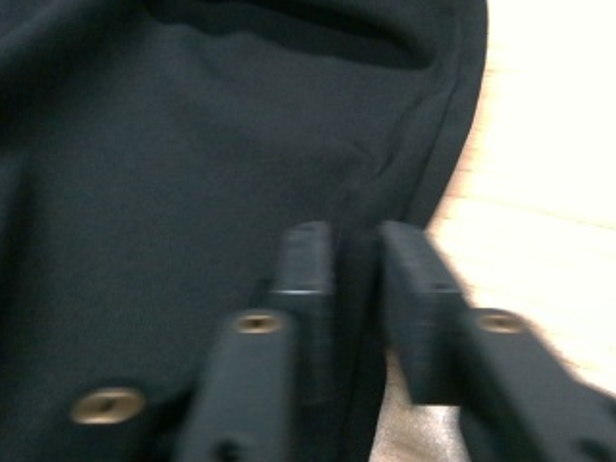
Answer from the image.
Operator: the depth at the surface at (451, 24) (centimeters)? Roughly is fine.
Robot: 16 cm
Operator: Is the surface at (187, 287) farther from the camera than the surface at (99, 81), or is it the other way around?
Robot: The surface at (99, 81)
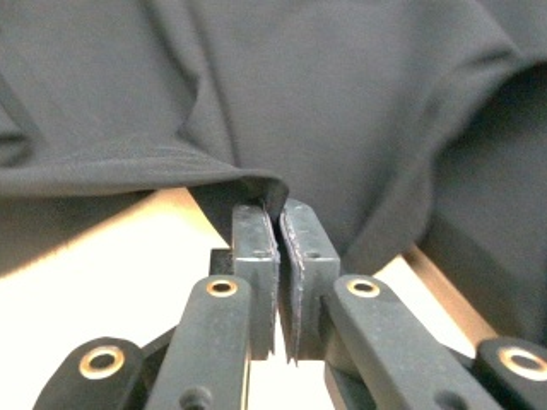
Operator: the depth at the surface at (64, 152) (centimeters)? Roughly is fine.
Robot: 14 cm
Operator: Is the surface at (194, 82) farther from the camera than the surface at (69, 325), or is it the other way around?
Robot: The surface at (194, 82)
